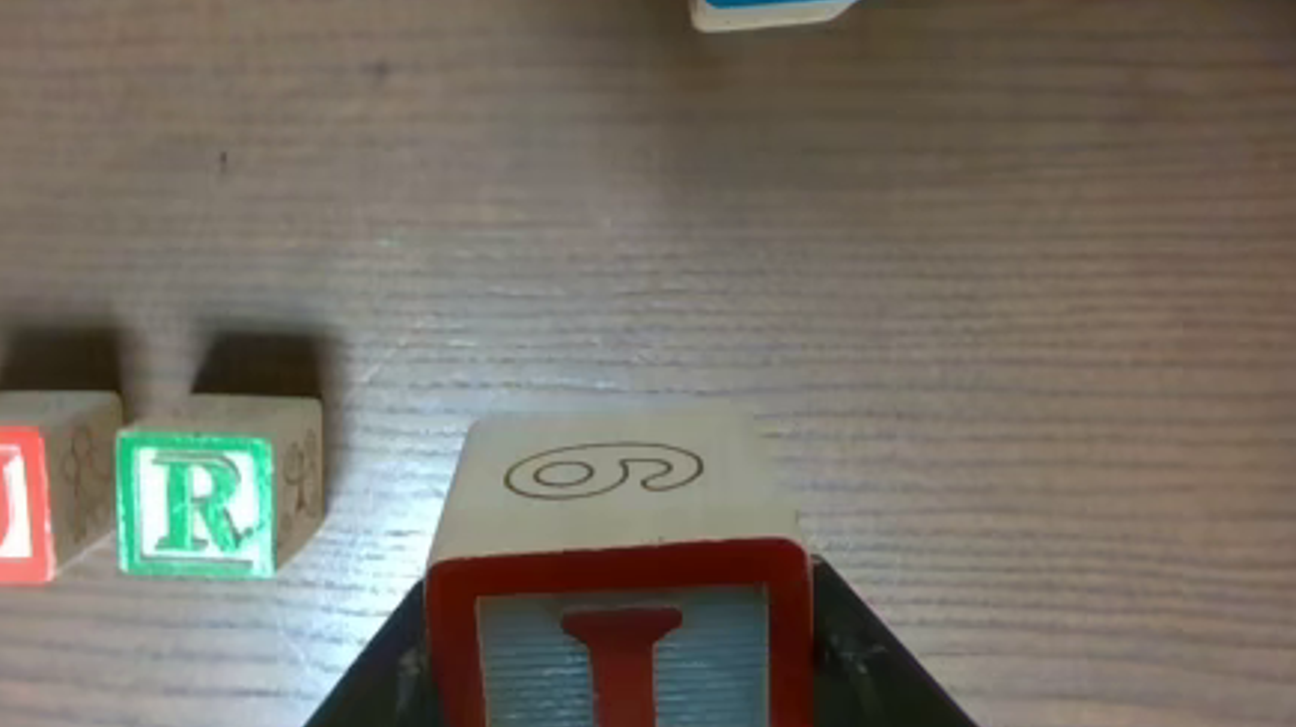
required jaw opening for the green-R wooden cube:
3.8 cm
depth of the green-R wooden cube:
17.8 cm
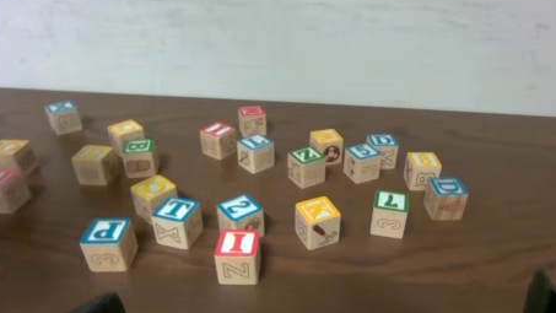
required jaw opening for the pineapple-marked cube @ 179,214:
3.9 cm
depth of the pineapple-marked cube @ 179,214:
32.5 cm
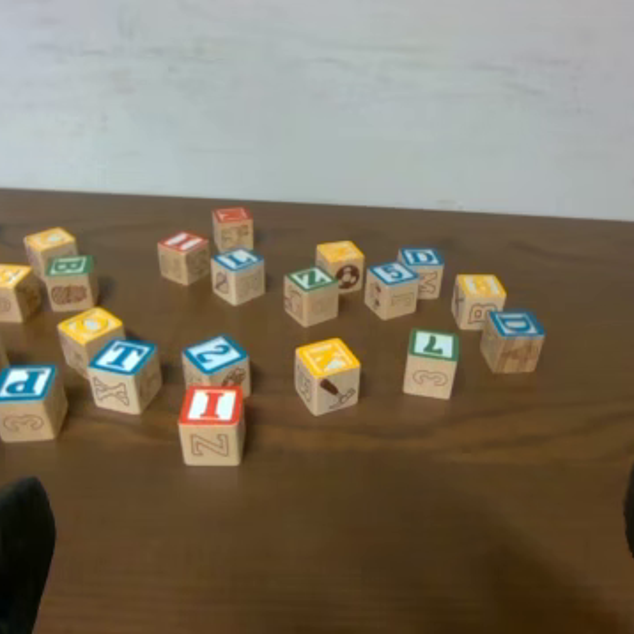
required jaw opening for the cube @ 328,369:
3.9 cm
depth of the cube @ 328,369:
32.9 cm
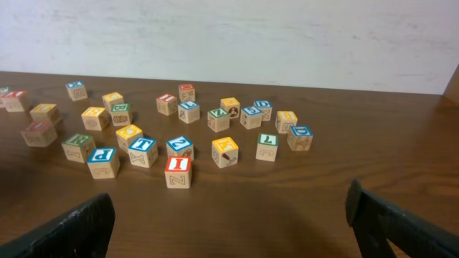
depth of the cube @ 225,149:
32.9 cm
